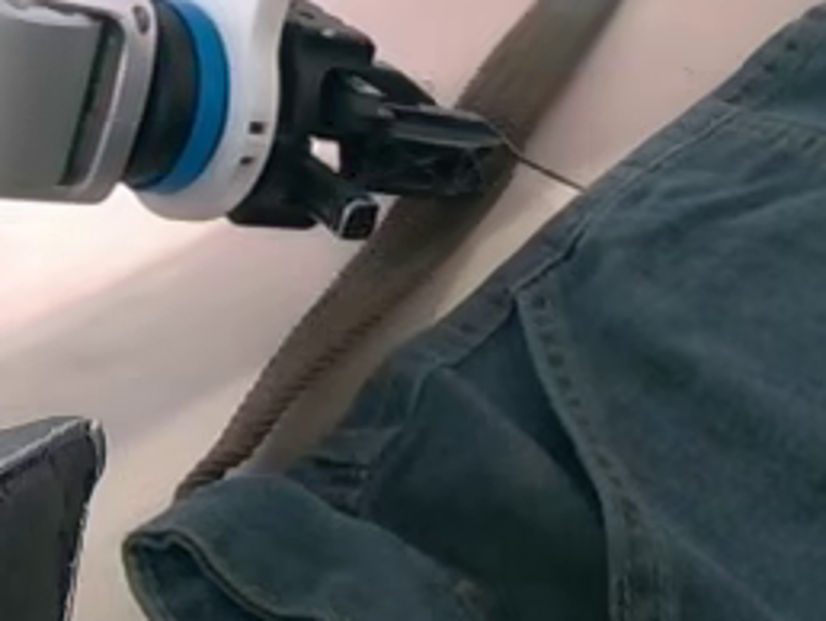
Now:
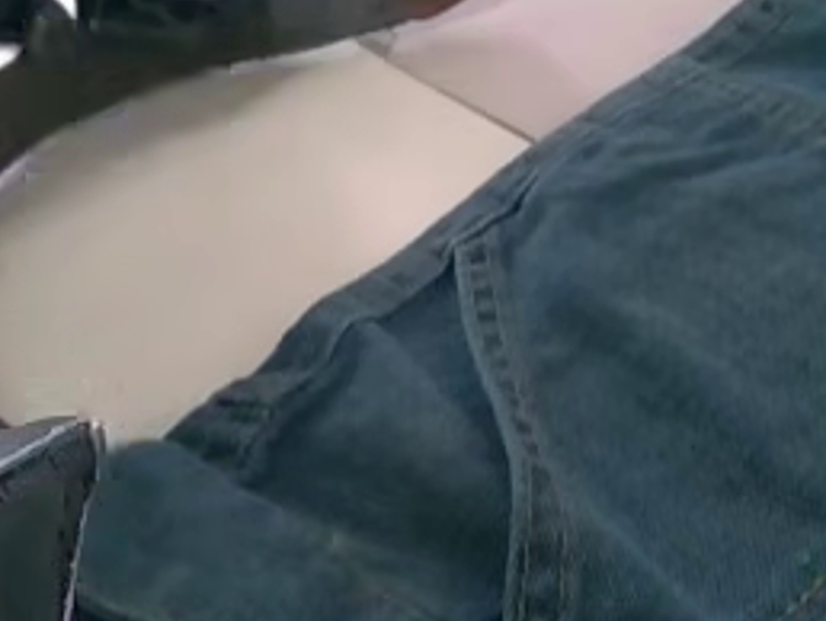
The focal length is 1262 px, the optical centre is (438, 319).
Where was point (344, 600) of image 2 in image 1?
out of view
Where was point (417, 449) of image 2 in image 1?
[509, 491]
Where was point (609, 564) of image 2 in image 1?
[703, 590]
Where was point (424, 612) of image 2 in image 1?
out of view
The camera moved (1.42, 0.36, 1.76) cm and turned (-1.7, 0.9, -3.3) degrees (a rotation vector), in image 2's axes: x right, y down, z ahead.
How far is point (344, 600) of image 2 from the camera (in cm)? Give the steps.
Same point in image 1: out of view, so can't triangulate
Depth by eye ≈ 24.2 cm
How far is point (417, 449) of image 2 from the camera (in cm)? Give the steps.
Same point in image 1: (509, 491)
Lens distortion: small
Without the rotation = (509, 491) rotated by (1.7, -0.9, 3.3) degrees = (480, 456)
Shift in x = 480 − 417 = 63 px
Pixels from centre = 480 − 438 = 42 px
Depth = (focal length × move right − pixels from centre × move ahead) / shift = (1262 × 1.42 − 42 × 1.76) / 63 = (1792.04 − 73.92) / 63 = 1718.12 / 63 = 27.3 cm
